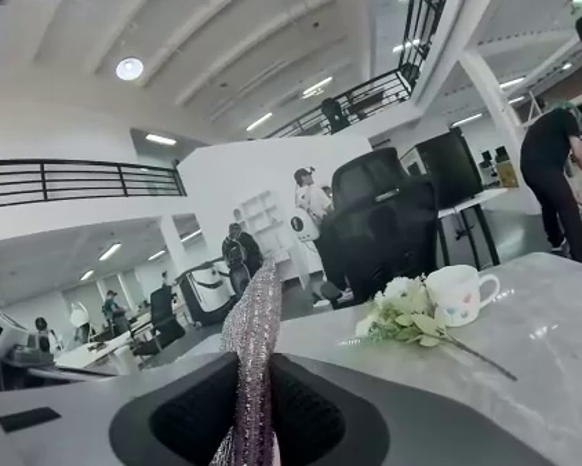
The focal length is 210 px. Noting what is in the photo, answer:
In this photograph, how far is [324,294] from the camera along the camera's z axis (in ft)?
3.615

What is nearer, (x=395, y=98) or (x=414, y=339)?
(x=414, y=339)

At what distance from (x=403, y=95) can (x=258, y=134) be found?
352.1 centimetres

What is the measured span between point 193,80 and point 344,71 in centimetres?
359.7

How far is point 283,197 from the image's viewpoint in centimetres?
377.2

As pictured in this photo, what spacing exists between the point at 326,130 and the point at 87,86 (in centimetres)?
530.5

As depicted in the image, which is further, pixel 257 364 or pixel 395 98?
pixel 395 98

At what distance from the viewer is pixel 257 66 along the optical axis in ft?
13.879

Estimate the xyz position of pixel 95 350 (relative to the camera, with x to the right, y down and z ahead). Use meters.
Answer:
(-1.393, 0.851, 0.975)

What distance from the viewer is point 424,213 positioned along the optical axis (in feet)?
2.636

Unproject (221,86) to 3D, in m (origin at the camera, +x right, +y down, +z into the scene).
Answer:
(-1.578, -3.672, 4.454)

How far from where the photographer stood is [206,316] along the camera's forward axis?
128.82 inches

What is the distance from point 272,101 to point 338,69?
1824 millimetres

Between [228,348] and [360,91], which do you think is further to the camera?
[360,91]

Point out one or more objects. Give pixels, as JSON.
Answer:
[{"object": "silvery mesh scrubber", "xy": [255, 306]}]

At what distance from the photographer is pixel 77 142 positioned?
94.62 inches

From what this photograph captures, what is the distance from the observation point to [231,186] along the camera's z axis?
3937 millimetres

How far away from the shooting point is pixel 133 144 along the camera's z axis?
139.52 inches
